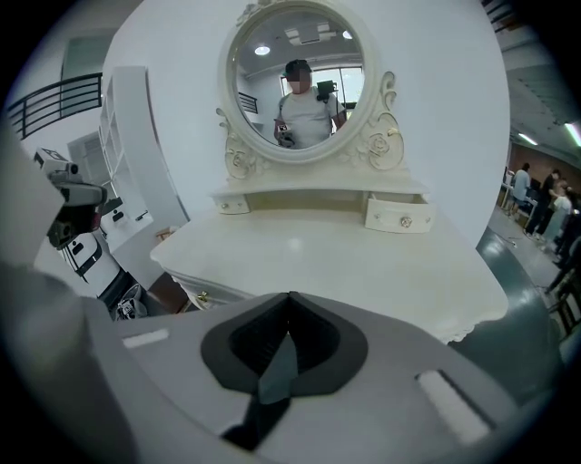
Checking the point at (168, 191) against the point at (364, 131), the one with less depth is the point at (364, 131).
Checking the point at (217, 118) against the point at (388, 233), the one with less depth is the point at (388, 233).
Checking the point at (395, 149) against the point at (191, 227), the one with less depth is the point at (395, 149).
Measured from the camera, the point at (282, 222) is 41.3 cm away.
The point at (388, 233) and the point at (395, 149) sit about 27.4 cm from each other.
